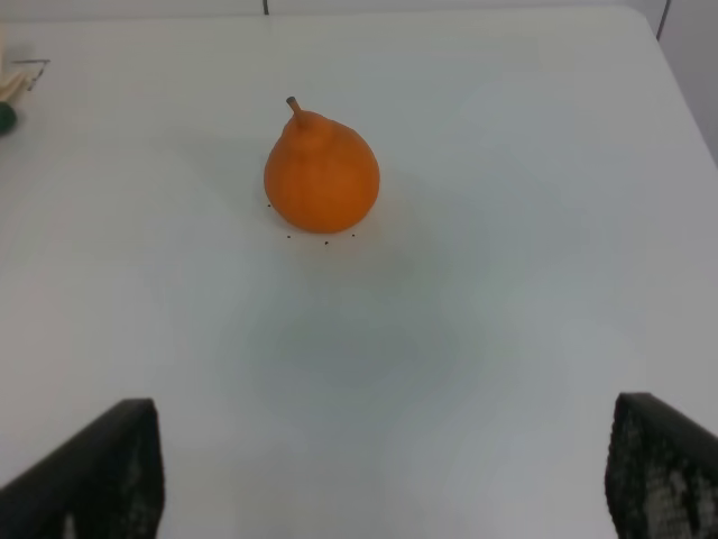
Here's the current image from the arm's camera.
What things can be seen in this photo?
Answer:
An orange pear-shaped object with a stem on a pale surface, two dark gripper fingers at the bottom corners, and part of a green and beige item at the left edge.
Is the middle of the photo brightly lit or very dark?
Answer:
Brightly lit
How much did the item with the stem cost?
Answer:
Can't tell from the photo
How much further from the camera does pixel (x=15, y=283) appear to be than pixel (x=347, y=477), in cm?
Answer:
8.8
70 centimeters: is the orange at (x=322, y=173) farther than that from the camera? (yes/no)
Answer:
no
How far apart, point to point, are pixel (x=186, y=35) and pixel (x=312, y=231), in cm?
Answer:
29.1
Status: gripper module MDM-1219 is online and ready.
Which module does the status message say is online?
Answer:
The status message says module MDM-1219 is online.
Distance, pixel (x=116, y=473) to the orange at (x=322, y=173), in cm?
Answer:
35.1
